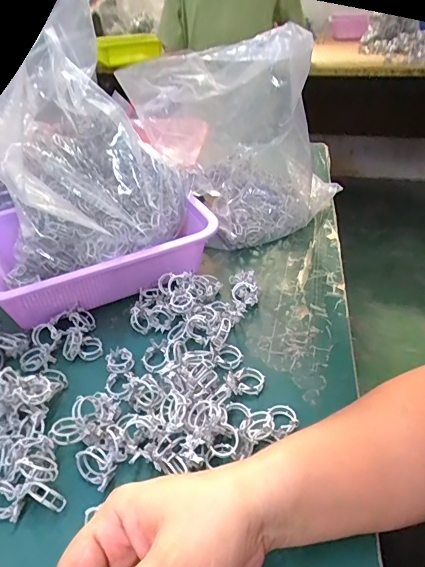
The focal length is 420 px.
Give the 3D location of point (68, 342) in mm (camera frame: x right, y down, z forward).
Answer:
(-145, 60, 424)

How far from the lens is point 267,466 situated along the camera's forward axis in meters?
0.233

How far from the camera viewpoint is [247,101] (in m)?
0.455

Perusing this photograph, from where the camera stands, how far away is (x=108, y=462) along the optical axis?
0.315 m

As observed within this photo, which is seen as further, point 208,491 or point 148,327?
point 148,327

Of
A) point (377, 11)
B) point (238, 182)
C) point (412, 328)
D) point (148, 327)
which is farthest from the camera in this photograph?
point (412, 328)

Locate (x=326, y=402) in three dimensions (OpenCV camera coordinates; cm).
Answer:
(9.9, 10.3, 36.4)

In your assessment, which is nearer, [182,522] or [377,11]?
[182,522]

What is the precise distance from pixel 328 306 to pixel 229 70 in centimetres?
28.3

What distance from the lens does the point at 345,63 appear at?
4.307 feet

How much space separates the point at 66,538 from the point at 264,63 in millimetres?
446

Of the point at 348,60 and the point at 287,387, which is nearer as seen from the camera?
the point at 287,387

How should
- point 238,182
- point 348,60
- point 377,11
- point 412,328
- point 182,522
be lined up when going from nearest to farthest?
point 182,522 → point 238,182 → point 377,11 → point 348,60 → point 412,328

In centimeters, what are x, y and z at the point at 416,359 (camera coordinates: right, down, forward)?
(64.5, 24.1, 132.7)

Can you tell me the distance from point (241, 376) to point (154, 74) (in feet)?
1.150

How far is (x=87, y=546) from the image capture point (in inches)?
8.06

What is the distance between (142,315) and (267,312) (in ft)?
0.447

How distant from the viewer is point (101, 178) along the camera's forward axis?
1.559 ft

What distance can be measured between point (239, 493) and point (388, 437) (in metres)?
0.112

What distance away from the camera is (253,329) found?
438 mm

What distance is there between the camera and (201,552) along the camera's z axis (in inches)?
7.56

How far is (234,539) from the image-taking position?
0.201 m

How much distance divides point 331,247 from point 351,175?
1.949m
